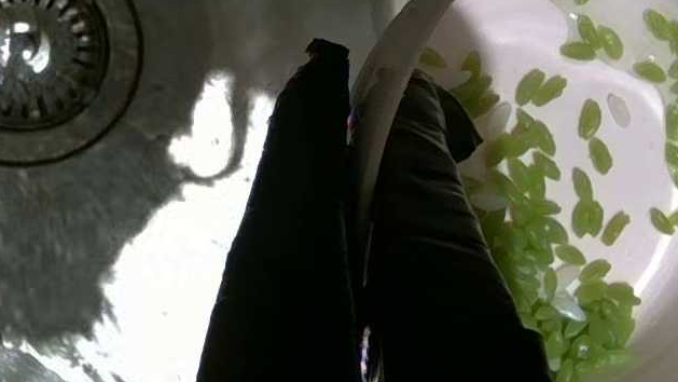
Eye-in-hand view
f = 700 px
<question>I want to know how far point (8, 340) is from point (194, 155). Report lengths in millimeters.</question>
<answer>~128 millimeters.</answer>
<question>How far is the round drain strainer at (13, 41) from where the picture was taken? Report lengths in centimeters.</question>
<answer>~31.0 centimeters.</answer>
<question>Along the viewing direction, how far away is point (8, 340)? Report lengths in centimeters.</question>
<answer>~34.0 centimeters.</answer>
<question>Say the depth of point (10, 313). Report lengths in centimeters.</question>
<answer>~33.8 centimeters.</answer>
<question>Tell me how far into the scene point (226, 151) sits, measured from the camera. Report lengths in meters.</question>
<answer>~0.352 meters.</answer>
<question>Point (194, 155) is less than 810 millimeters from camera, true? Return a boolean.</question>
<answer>True</answer>
